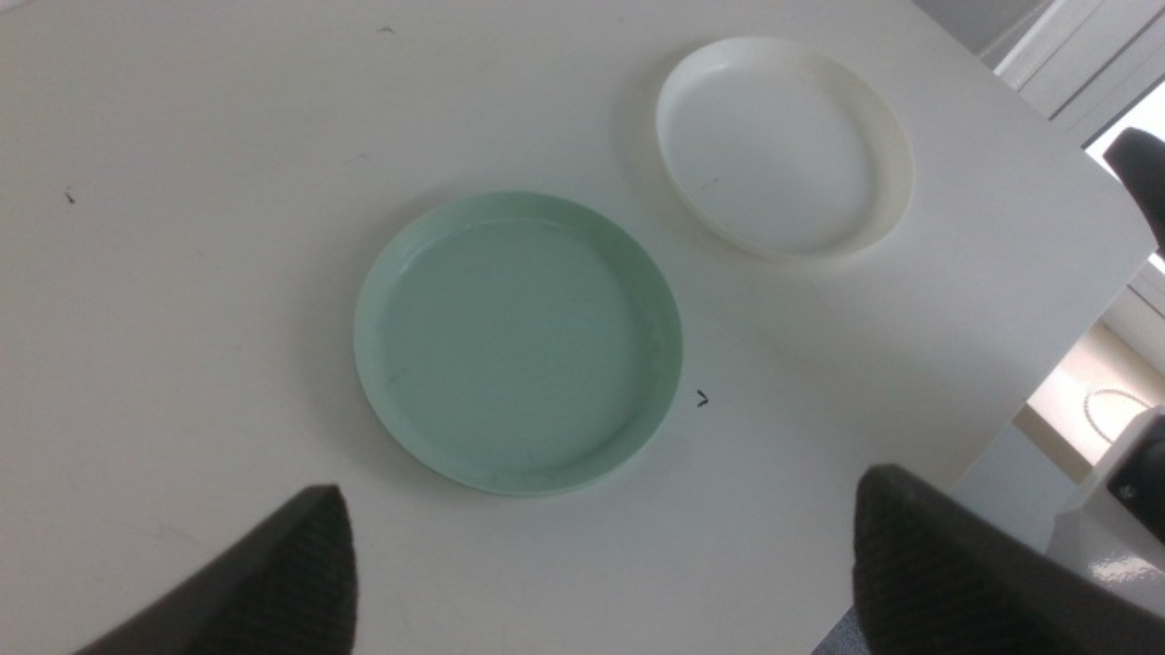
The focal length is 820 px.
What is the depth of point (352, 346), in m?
0.480
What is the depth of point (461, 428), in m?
0.461
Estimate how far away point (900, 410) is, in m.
0.523
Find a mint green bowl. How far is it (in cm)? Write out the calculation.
Position in the image: (519, 342)
Edge pixels: (355, 343), (681, 343)
Apparent span = 681 - 355 = 326 px
Physical span ≈ 18.9 cm
Depth = focal length × physical span / apparent span = 820 × 18.9 / 326 = 47.5 cm
